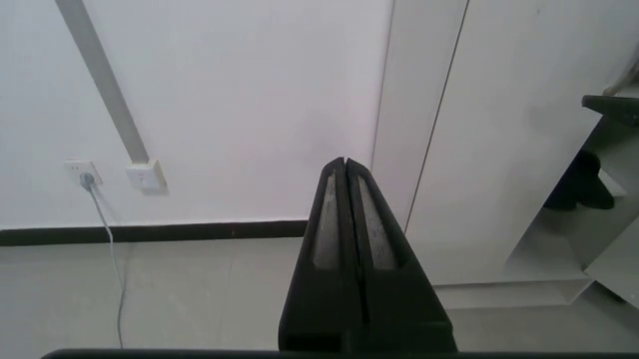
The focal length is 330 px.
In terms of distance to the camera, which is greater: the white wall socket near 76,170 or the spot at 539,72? the white wall socket near 76,170
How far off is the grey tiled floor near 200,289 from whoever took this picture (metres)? about 0.64m
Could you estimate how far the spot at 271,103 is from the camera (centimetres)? about 53cm
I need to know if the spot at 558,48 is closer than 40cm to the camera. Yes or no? yes
